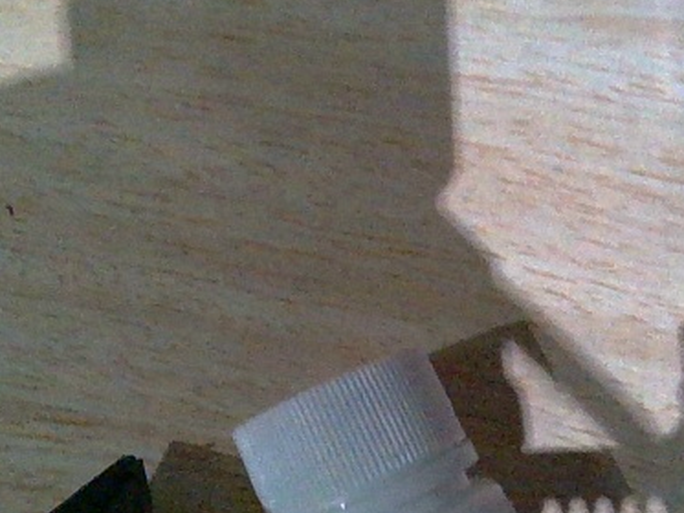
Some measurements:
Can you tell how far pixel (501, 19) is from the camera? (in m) 0.121 m
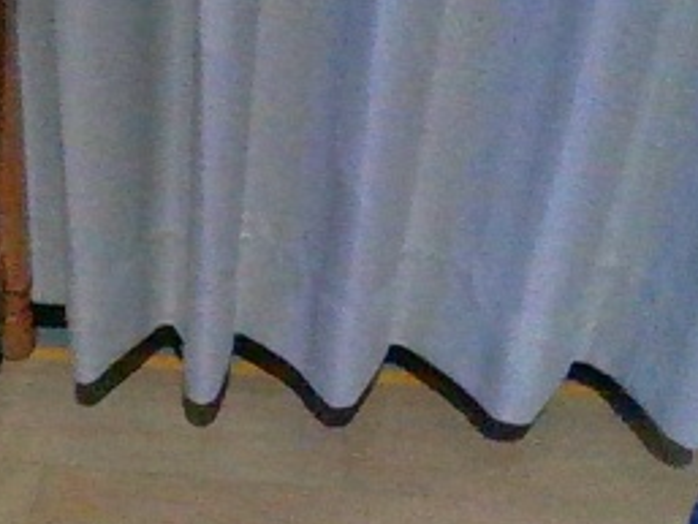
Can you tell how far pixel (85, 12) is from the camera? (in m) 0.778 m
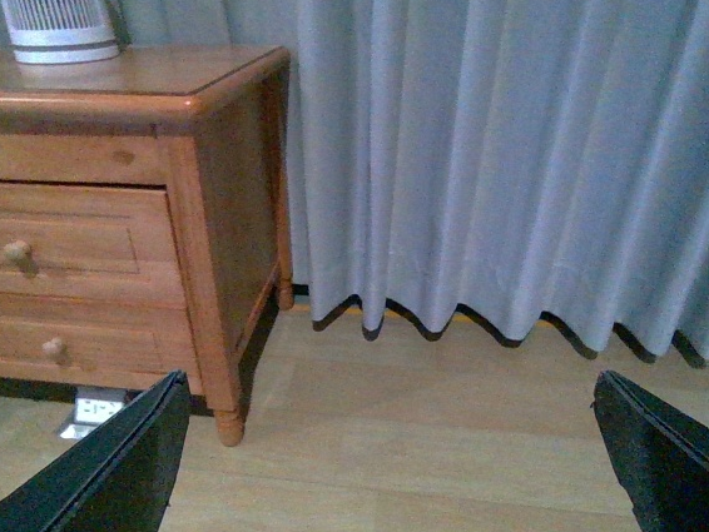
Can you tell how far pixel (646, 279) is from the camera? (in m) 0.879 m
